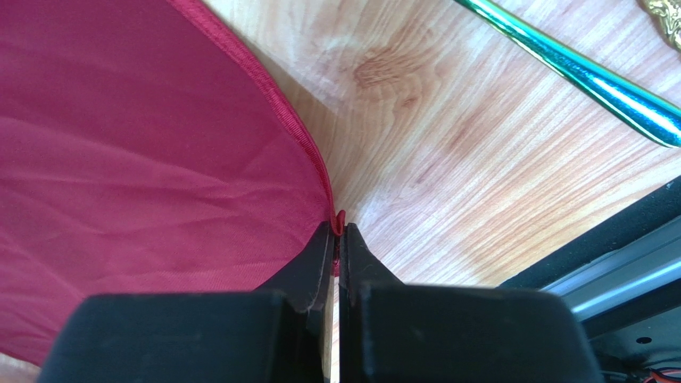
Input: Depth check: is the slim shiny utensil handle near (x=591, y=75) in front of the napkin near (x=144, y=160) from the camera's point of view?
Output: yes
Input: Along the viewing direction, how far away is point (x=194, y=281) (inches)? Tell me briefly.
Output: Point (x=194, y=281) is at a depth of 8.7 inches.
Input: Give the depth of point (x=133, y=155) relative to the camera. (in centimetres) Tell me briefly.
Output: The range from the camera to point (x=133, y=155) is 16.2 centimetres.
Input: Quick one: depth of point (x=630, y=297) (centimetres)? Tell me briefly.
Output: Point (x=630, y=297) sits 16.4 centimetres from the camera.
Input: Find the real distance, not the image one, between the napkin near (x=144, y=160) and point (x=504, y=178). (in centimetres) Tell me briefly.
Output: The distance separating the napkin near (x=144, y=160) and point (x=504, y=178) is roughly 16.1 centimetres.
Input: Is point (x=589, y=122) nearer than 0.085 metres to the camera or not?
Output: no
